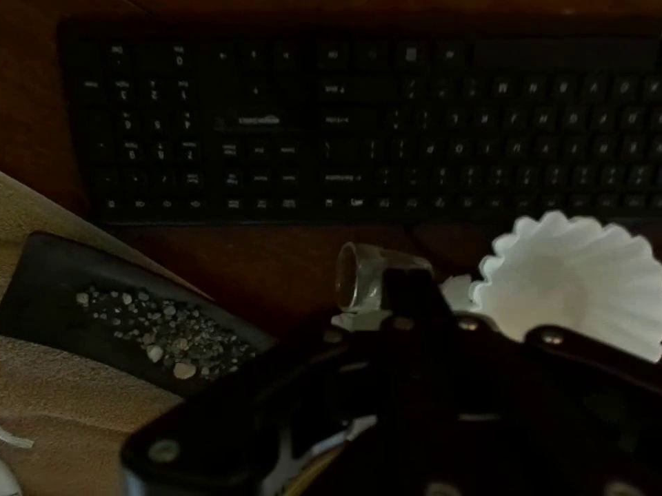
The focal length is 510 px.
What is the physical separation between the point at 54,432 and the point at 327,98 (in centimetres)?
39.2

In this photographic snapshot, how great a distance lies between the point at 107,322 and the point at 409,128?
275mm

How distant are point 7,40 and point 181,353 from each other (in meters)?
0.251

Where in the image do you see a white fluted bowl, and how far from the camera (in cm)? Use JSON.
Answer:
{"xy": [572, 289], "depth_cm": 39.9}

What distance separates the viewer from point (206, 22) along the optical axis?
0.310 m

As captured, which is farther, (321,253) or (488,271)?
(321,253)

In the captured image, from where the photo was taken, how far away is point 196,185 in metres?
0.338

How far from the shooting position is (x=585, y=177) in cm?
34.6

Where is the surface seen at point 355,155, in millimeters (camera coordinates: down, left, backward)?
(-62, -16, -337)

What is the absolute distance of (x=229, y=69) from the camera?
311mm

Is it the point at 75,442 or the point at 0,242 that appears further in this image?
the point at 75,442

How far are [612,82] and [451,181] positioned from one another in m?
0.113

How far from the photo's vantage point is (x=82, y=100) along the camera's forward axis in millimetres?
314

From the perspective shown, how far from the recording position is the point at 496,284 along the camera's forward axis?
375mm

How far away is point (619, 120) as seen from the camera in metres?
0.333

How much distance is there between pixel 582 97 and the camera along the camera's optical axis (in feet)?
1.066

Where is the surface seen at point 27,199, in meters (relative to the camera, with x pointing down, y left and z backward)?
(-0.035, 0.219, -0.358)

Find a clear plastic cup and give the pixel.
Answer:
(362, 279)

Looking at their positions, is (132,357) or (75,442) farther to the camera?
(75,442)
